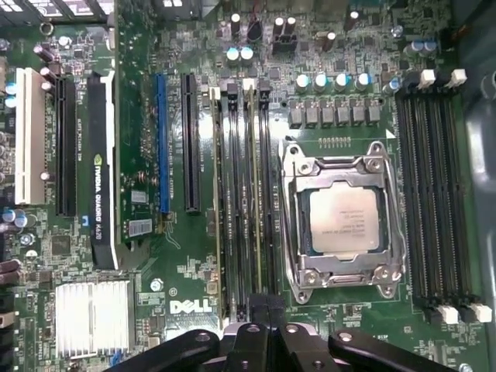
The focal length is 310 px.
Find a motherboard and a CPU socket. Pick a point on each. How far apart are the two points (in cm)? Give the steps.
Motherboard: pixel (204, 156), depth ≈ 20.3 cm
CPU socket: pixel (343, 239), depth ≈ 19.3 cm
Difference in the image plane ≈ 10.4 cm
Depth difference = 20.3 − 19.3 = 1.0 cm
Straight-line distance = √(difference in the image plane² + depth difference²) = √(10.4² + 1.0²) = 10.4 cm
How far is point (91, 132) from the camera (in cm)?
13.3
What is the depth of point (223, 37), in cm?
21.0
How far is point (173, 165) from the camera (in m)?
0.203
